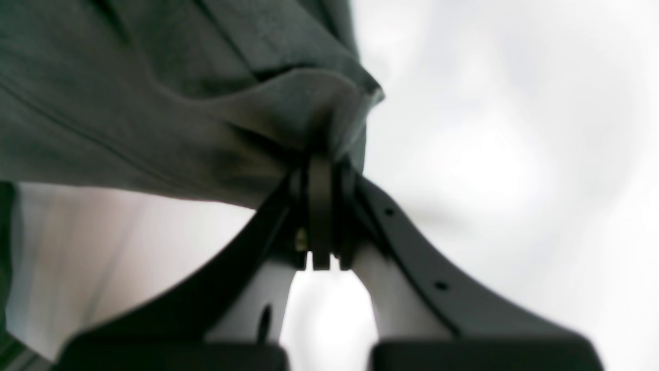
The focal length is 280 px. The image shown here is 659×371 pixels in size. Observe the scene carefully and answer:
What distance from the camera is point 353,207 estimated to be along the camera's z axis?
0.294ft

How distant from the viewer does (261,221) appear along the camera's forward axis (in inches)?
3.17

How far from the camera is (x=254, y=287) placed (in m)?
0.06

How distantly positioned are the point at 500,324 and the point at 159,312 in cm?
6.0

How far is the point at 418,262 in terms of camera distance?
6.4 cm

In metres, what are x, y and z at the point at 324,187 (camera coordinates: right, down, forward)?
(-0.002, 0.000, 0.093)

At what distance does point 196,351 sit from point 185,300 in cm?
1.7

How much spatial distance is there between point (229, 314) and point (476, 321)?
44 millimetres

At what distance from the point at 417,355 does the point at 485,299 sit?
0.02 metres

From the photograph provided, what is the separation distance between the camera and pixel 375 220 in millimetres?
81

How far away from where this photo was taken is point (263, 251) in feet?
0.23

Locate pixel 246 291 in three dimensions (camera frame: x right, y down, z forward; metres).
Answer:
(-0.017, 0.022, 0.058)

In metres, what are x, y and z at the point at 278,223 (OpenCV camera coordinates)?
(-0.015, 0.011, 0.080)

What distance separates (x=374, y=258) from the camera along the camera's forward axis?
7.8 cm

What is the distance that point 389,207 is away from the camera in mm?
86

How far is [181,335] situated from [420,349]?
37 mm

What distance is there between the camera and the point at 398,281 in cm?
6.4
